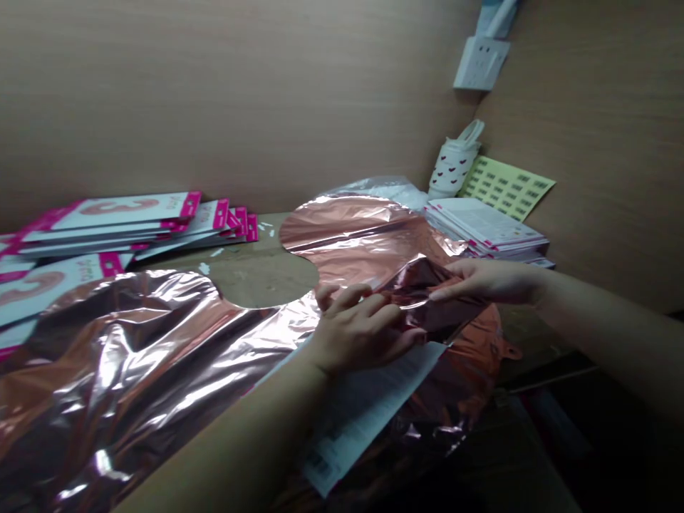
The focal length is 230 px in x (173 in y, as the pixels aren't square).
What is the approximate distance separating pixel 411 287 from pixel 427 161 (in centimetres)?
50.0

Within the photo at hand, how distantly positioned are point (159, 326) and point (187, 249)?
221 mm

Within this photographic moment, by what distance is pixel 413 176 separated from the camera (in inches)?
23.96

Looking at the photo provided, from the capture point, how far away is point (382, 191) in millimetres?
563

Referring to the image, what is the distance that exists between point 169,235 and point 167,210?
0.191ft

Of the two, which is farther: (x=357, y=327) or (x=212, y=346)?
(x=212, y=346)

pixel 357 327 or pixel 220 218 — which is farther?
pixel 220 218

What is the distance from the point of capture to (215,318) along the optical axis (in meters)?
0.349

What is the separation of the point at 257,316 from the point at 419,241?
361mm

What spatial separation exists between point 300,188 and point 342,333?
0.514 meters

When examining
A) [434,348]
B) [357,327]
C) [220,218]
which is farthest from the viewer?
[220,218]

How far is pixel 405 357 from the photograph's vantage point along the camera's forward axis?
237mm

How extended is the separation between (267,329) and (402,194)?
47.3 centimetres

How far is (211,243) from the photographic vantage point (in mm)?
482

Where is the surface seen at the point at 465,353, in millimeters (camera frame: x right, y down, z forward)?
(174, 180, 298)

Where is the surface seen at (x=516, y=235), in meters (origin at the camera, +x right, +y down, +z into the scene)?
(0.350, -0.057, 0.413)

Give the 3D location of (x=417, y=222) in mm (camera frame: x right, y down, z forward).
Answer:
(180, -107, 520)

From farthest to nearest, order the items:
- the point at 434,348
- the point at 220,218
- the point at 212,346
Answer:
the point at 220,218
the point at 212,346
the point at 434,348

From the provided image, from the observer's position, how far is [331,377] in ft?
0.716

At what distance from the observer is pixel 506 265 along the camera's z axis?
21.1 centimetres

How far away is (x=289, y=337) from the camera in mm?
324

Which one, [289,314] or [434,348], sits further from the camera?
[289,314]

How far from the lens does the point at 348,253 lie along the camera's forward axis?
1.549ft
